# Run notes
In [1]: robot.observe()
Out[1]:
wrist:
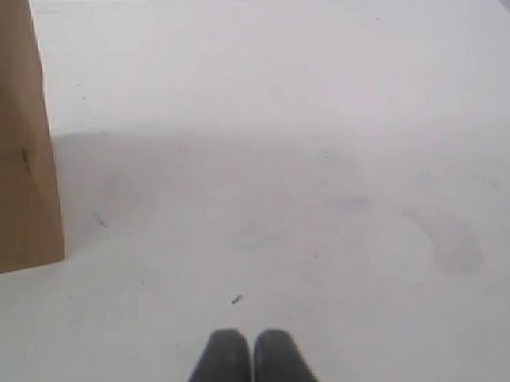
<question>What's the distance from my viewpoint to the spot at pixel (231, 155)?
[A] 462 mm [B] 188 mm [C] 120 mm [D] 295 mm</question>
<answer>[A] 462 mm</answer>
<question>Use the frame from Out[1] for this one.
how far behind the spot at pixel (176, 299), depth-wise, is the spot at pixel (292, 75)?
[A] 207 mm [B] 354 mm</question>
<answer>[A] 207 mm</answer>
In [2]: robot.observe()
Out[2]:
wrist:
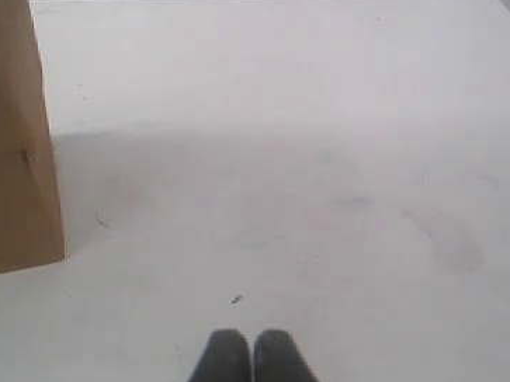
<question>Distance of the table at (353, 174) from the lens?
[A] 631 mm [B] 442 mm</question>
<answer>[B] 442 mm</answer>
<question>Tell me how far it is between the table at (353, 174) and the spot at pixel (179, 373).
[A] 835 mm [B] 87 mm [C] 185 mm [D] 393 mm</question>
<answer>[C] 185 mm</answer>
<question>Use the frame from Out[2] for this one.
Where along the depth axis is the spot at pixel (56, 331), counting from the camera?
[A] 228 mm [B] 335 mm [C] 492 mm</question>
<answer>[B] 335 mm</answer>
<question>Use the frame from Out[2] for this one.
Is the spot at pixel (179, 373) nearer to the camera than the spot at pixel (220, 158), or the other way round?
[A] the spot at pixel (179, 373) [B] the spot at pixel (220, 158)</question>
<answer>[A] the spot at pixel (179, 373)</answer>
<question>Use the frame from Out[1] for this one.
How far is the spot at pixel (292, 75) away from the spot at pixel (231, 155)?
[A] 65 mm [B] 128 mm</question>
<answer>[B] 128 mm</answer>
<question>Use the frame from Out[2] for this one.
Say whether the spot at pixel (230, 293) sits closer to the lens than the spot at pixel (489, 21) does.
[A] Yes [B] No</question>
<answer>[A] Yes</answer>
